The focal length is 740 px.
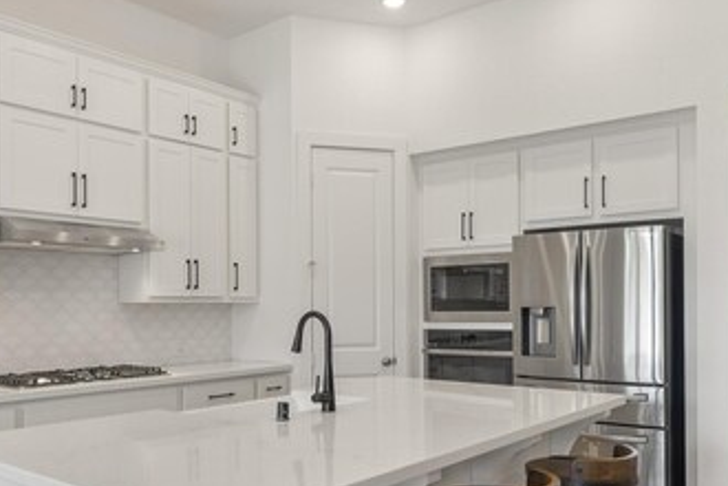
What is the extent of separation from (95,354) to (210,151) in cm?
144

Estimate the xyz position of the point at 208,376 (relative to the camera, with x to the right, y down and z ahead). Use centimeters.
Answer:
(-90, 77, 416)

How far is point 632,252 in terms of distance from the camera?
4.04 meters

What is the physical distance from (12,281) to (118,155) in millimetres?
892

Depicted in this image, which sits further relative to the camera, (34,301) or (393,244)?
(393,244)

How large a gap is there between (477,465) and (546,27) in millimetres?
2998

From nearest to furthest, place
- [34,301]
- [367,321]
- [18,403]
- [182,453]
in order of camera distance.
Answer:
[182,453] < [18,403] < [34,301] < [367,321]

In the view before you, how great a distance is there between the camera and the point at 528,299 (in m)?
4.43

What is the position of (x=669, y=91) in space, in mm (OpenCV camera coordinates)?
(1652, -808, 4152)

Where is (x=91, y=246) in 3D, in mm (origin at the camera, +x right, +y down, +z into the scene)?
(-1437, 22, 3847)

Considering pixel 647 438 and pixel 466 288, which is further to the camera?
pixel 466 288

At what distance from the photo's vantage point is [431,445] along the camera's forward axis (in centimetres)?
196

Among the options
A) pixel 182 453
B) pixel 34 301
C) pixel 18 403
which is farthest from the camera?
pixel 34 301

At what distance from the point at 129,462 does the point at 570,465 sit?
1.65 metres

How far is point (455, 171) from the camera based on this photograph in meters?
5.09

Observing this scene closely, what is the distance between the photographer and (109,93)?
4105 mm

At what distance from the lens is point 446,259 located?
198 inches

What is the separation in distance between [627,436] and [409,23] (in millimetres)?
3025

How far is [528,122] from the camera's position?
464cm

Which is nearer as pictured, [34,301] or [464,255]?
[34,301]

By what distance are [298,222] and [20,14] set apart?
197 centimetres

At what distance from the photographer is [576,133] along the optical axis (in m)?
4.55

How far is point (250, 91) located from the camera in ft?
16.9
